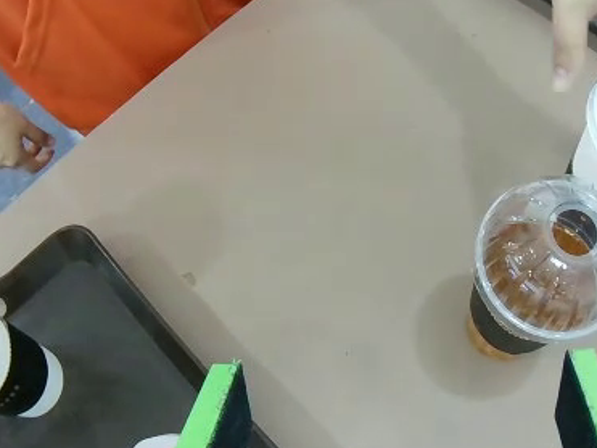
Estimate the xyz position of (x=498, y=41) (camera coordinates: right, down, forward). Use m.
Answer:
(0.199, -0.177, 0.533)

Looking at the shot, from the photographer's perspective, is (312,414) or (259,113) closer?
(312,414)

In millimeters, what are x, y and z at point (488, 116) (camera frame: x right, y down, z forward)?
(172, -94, 502)

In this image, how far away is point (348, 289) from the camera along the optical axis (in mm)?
456

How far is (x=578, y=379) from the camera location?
116 millimetres

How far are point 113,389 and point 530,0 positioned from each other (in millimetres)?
546

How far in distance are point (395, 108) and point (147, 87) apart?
0.24 meters

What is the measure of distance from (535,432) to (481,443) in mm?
42

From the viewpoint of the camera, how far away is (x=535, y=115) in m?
0.50

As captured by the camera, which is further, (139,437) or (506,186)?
(506,186)

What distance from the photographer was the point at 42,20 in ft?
1.58

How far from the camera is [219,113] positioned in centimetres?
53.2

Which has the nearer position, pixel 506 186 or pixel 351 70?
pixel 506 186

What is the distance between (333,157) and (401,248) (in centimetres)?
10.1

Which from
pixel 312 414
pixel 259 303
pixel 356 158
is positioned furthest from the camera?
pixel 356 158

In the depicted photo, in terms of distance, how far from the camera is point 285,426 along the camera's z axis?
0.42 m

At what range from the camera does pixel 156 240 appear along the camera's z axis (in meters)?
0.49

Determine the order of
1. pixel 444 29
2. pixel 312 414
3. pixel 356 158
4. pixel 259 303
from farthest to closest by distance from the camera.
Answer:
pixel 444 29 → pixel 356 158 → pixel 259 303 → pixel 312 414

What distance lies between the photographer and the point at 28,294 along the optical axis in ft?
1.56

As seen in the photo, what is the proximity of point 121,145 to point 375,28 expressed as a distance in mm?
274

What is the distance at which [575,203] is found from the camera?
0.28 m

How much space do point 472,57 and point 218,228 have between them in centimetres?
28.9

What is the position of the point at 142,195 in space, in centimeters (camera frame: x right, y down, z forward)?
(-13.9, -2.5, 50.7)
